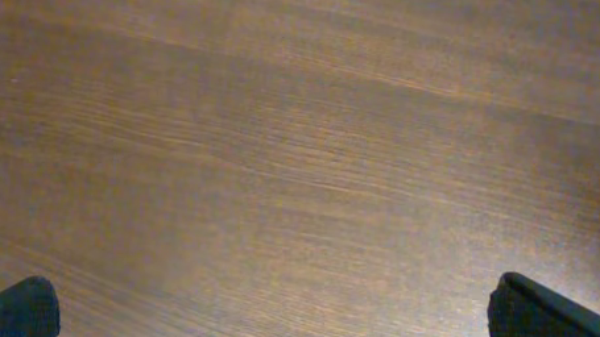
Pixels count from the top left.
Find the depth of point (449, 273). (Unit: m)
roughly 0.378 metres
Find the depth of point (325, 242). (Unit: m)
roughly 0.380 metres
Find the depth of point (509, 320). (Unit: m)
roughly 0.092 metres
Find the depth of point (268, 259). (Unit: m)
roughly 0.378 metres
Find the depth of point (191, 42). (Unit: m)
roughly 0.398 metres
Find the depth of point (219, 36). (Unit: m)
roughly 0.399 metres
